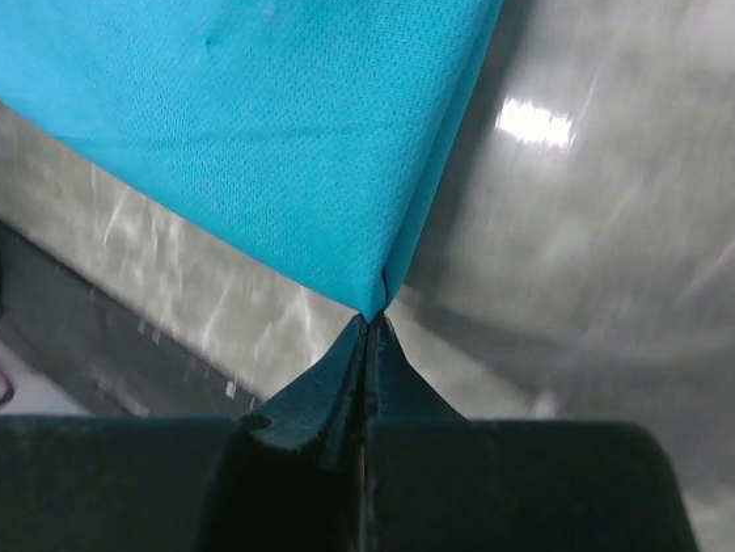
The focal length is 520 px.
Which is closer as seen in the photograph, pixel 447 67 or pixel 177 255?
pixel 447 67

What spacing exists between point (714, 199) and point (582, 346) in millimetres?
47

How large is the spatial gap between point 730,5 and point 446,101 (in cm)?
5.3

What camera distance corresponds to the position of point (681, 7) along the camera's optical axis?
90 millimetres

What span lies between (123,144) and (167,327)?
113 mm

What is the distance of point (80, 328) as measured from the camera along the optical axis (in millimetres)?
310

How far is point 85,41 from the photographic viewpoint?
15.7 cm

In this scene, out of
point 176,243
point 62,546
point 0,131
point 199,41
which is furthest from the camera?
point 0,131

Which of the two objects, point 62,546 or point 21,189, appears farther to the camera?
point 21,189

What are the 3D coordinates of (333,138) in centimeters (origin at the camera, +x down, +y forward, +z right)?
(-3.3, 12.4, -0.8)

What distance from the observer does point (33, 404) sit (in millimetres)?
418

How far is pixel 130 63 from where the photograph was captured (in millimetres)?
151

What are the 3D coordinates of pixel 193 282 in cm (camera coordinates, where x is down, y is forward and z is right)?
(0.3, 22.3, -7.4)

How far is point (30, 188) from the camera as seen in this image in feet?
0.91

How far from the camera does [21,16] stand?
0.17m

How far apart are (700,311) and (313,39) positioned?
106 millimetres

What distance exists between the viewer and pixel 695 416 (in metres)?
0.12

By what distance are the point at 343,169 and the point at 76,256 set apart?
0.22m

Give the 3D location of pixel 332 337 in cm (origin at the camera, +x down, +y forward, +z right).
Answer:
(2.2, 18.5, -1.2)

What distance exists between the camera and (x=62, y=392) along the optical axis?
1.212ft

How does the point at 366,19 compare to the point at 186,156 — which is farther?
the point at 186,156

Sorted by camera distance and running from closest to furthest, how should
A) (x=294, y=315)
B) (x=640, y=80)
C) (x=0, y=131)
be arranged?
(x=640, y=80)
(x=294, y=315)
(x=0, y=131)
